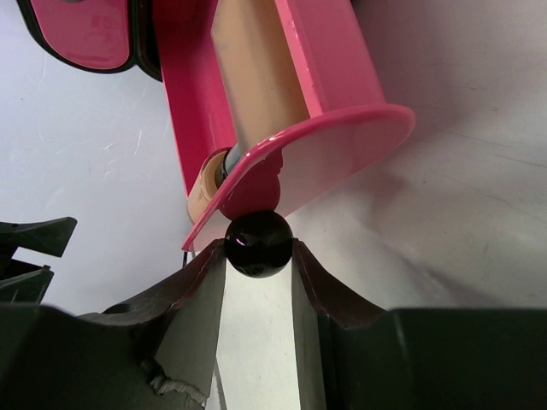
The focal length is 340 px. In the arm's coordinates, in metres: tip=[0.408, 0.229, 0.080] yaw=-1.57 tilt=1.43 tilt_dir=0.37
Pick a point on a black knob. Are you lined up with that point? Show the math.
Black knob: at (259, 237)
Going straight down, the gripper lands at: (372, 255)
Gap right in the picture: about 0.014 m, after correcting for the viewing angle (in raw pixels, the point is left of the landing spot)
Gap up in the picture: about 0.002 m
Picture right, in the arm's axes = (cos(yaw), sin(yaw)) = (cos(-1.57), sin(-1.57)) = (0.001, -1.000)
Picture up, in the arm's axes = (-sin(yaw), cos(yaw)) = (1.000, 0.001)
Move = gap right * picture right + gap up * picture up = 0.014 * (0.001, -1.000) + 0.002 * (1.000, 0.001) = (0.002, -0.014) m
Target = tip + move = (0.408, 0.229) + (0.002, -0.014) = (0.410, 0.215) m
Distance to move = sqrt(0.002^2 + (-0.014)^2) = 0.014 m
Lined up (within 0.02 m)? 0.014 < 0.02, so yes
